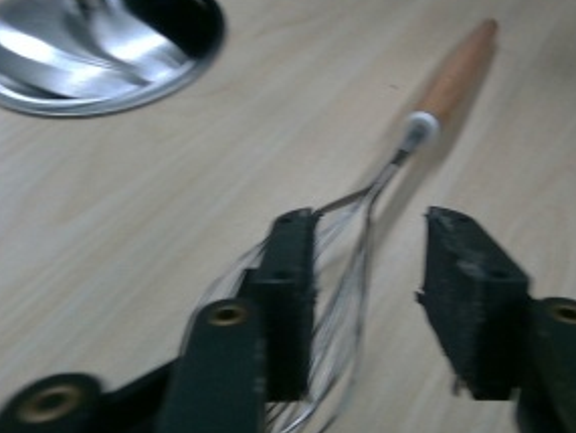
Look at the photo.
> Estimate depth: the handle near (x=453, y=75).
approx. 24.0 centimeters
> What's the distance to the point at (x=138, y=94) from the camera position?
approx. 23.8 centimeters
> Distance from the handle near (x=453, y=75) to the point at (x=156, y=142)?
approx. 16.5 centimeters
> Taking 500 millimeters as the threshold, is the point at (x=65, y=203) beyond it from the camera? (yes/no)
no
